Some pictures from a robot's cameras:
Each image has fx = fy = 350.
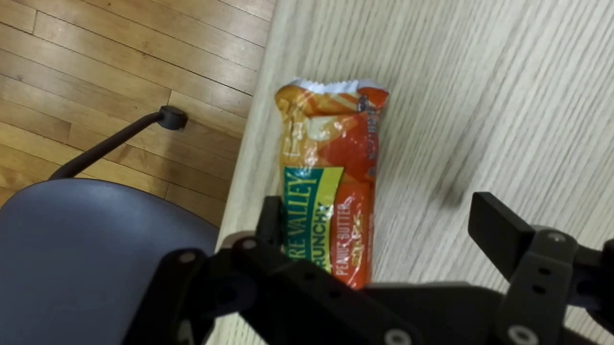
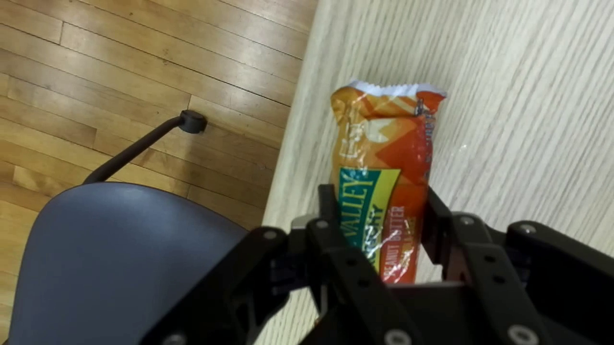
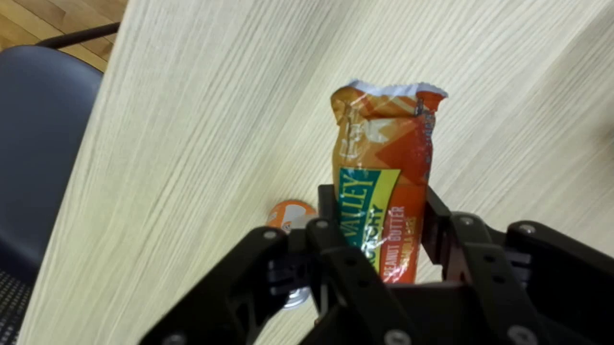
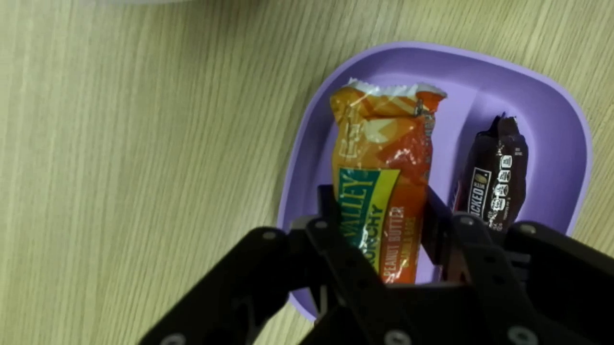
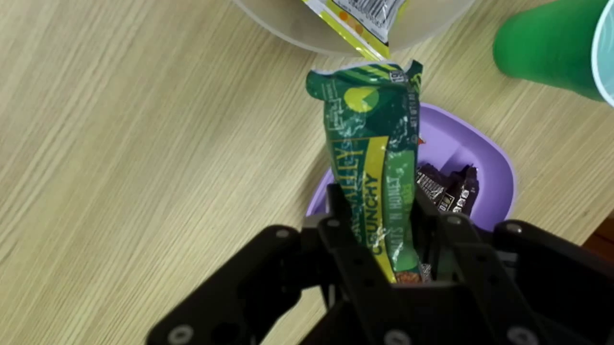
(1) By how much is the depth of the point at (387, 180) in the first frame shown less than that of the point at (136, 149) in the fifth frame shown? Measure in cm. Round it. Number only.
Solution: 13
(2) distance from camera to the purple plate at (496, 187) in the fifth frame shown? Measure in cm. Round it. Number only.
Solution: 35
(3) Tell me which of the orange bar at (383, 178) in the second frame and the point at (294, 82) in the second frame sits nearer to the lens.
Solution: orange bar at (383, 178) in the second frame
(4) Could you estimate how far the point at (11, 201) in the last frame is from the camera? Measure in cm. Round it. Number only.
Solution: 29
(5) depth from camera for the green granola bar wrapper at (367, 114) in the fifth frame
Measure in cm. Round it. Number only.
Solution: 14
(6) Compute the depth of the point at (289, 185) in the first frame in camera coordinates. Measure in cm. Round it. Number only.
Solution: 15
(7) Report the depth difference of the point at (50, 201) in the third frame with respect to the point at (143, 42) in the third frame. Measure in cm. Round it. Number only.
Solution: 38
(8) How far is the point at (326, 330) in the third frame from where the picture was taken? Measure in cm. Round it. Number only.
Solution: 8
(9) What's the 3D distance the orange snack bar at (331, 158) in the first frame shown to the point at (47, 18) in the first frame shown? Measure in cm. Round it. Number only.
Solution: 97
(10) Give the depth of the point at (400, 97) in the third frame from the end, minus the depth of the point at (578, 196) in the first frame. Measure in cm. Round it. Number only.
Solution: -3
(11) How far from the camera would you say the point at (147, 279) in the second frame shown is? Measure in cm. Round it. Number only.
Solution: 51
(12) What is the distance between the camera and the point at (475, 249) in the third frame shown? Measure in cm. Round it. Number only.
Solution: 10
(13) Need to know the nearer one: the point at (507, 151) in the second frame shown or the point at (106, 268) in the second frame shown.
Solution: point at (507, 151) in the second frame shown
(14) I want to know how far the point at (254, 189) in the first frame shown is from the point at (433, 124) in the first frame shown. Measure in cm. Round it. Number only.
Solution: 9
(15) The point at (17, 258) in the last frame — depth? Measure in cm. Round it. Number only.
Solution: 31
